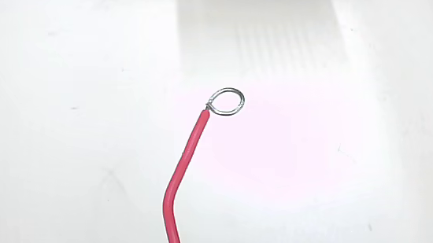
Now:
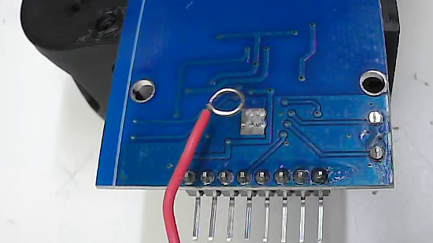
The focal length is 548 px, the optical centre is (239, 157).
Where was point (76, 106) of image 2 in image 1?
out of view
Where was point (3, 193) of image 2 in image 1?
[45, 18]
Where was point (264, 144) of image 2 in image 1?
out of view
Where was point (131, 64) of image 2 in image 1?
out of view
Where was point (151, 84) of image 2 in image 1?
out of view
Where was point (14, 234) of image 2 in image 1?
[59, 43]
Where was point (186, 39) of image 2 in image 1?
out of view
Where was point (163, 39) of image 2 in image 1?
out of view
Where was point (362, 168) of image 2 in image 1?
out of view
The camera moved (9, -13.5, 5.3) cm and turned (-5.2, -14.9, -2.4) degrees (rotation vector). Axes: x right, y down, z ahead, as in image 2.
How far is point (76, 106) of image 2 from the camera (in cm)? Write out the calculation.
In image 1: out of view, so can't triangulate
Estimated depth ≈ 26.7 cm
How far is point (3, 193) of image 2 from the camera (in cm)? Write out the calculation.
In image 1: (45, 18)
Lens distortion: too large to triangulate
Estimated depth ≈ 25.8 cm
